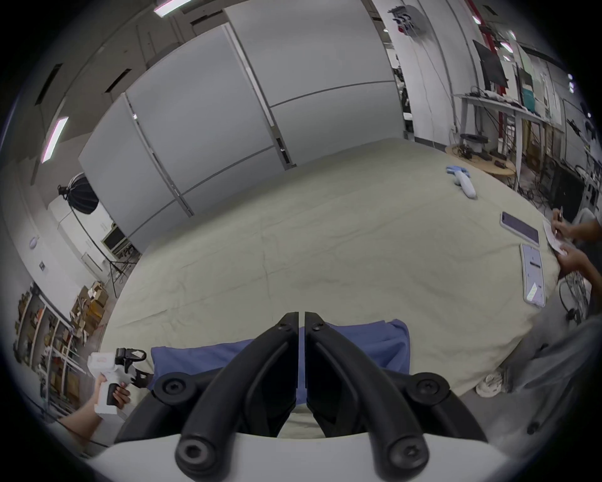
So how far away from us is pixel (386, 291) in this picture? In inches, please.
12.2 inches

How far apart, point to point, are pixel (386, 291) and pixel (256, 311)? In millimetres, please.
280 millimetres

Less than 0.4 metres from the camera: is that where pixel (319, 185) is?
No

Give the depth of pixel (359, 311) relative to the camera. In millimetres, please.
303 millimetres

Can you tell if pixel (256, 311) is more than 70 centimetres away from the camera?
No

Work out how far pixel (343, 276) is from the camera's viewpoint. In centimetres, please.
36.9 centimetres

